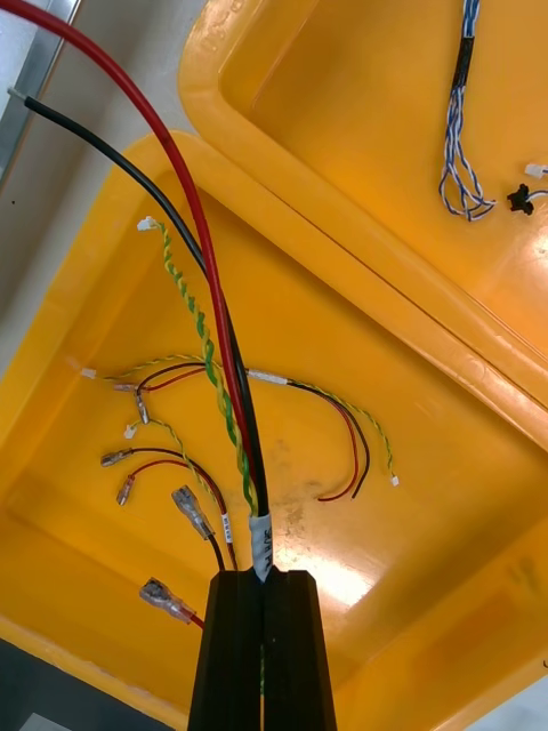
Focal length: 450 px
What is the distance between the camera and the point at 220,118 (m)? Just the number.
0.167
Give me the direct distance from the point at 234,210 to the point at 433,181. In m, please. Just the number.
0.115
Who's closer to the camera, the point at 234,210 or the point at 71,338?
point at 234,210
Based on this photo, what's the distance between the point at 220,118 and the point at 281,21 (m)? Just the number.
0.061
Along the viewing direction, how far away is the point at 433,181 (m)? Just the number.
0.228
